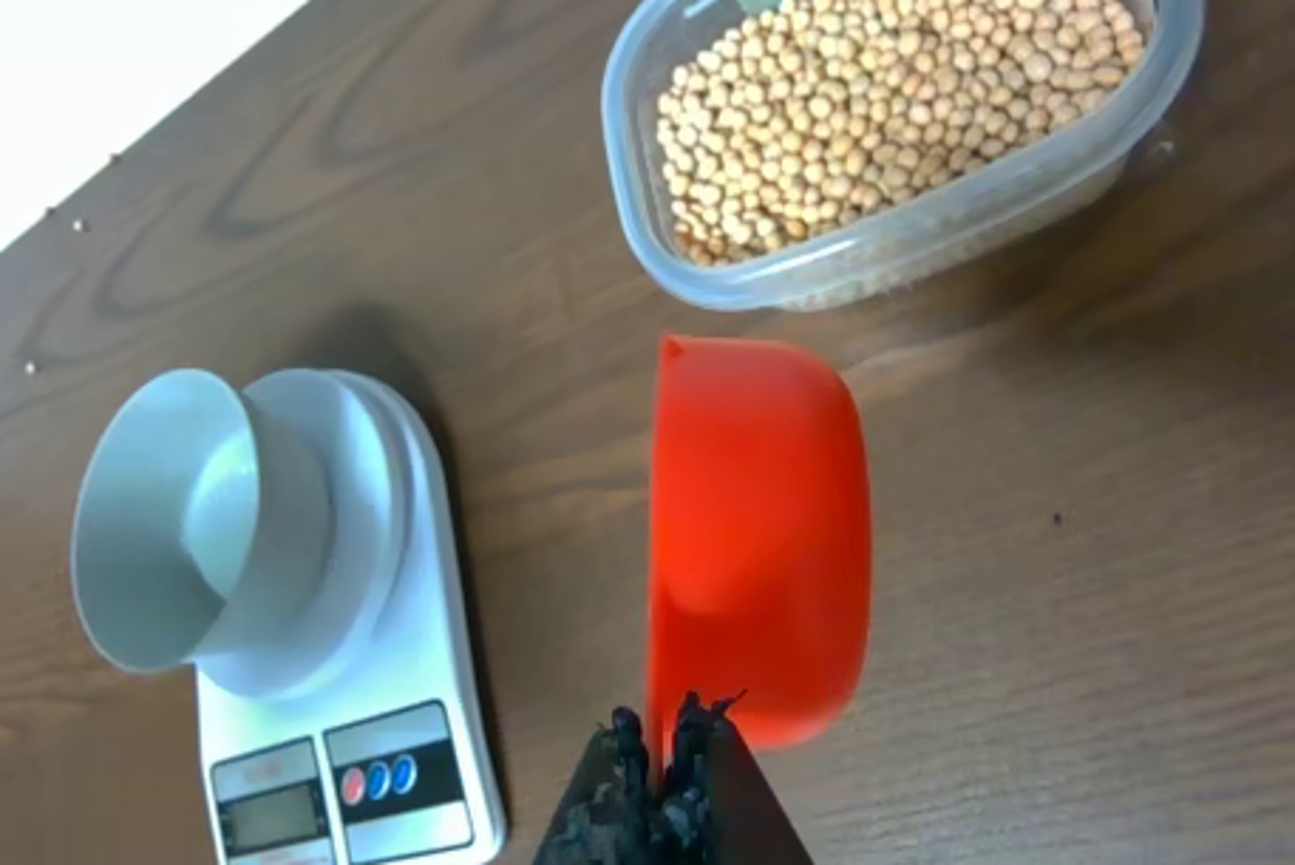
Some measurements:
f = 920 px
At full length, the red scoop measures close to two inches.
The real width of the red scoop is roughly one inch.
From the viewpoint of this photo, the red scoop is four inches away.
